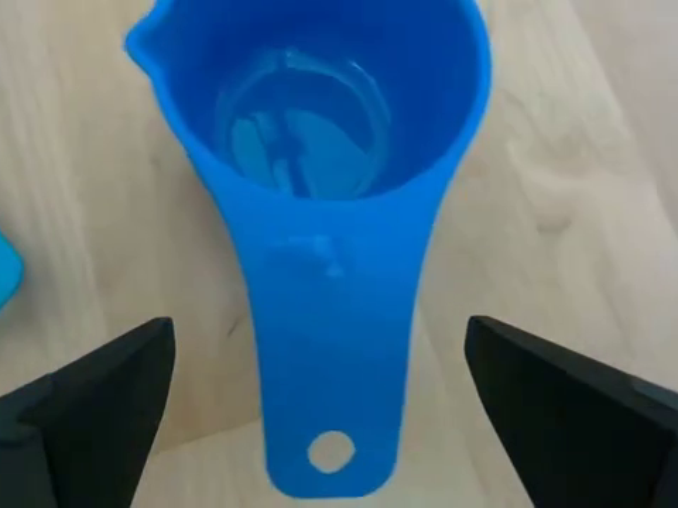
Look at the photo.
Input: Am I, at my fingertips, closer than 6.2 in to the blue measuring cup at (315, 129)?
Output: yes
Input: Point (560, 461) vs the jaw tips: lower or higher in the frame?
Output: lower
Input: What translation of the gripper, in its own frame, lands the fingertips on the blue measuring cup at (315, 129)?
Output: 0.1 in right, 1.6 in up and 2.4 in forward
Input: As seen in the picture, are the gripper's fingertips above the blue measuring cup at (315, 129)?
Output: no
